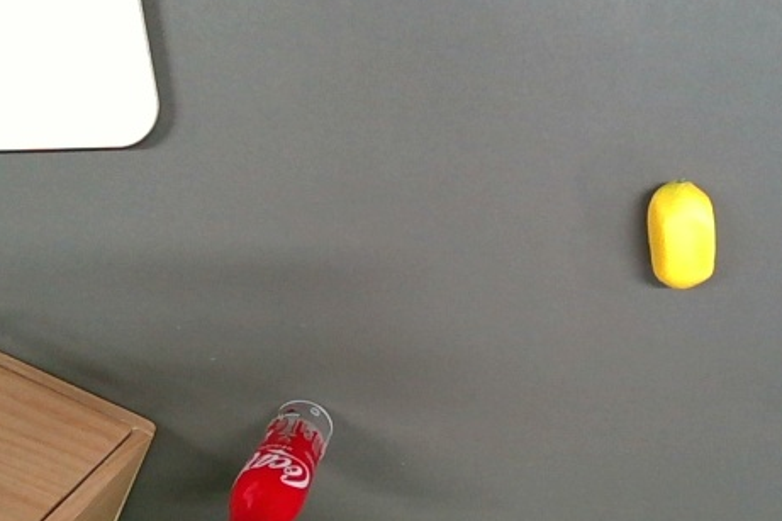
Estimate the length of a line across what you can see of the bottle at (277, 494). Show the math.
Physical size ≈ 4.9 cm
Opposite edges: (242, 473), (300, 508)
Size in pixels = √((300 - 242)² + (508 - 473)²) = 68 px
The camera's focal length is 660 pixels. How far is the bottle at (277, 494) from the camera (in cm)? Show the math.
Depth = focal length · physical size / size in pixels = 660 · 4.9 / 68 = 47.6 cm
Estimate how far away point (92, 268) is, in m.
0.532
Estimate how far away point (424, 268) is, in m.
0.531
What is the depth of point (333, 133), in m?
0.493
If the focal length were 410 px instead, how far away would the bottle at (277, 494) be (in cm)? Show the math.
Depth = focal length · physical size / size in pixels = 410 · 4.9 / 68 = 29.5 cm
